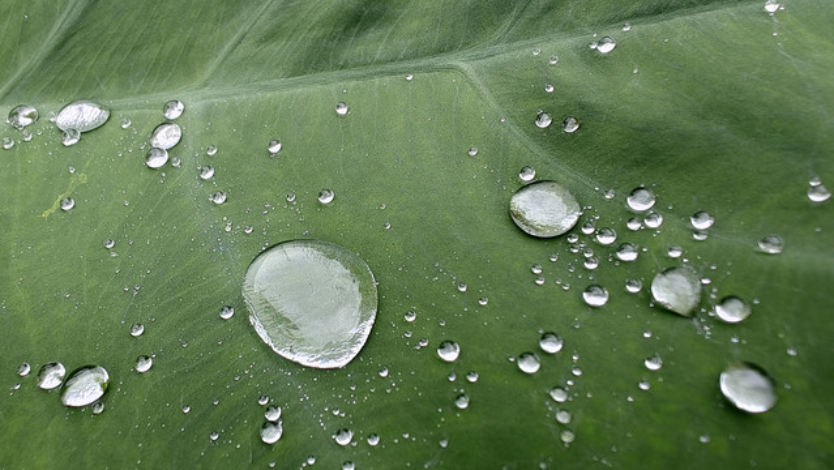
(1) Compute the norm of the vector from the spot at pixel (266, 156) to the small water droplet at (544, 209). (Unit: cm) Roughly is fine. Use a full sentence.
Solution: The direct distance between the spot at pixel (266, 156) and the small water droplet at (544, 209) works out to 3 cm.
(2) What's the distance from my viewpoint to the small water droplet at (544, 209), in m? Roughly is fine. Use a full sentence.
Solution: The small water droplet at (544, 209) has a depth from the camera of 0.08 m.
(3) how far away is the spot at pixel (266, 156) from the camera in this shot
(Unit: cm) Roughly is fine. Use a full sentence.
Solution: Relative to the camera, the spot at pixel (266, 156) sits at a depth of 9 cm.
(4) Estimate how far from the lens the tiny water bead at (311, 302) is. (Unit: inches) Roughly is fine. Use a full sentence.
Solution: From where the picture was taken, the tiny water bead at (311, 302) is about 3 in away.
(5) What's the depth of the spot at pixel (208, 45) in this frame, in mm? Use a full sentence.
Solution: The spot at pixel (208, 45) has a depth from the camera of 107 mm.
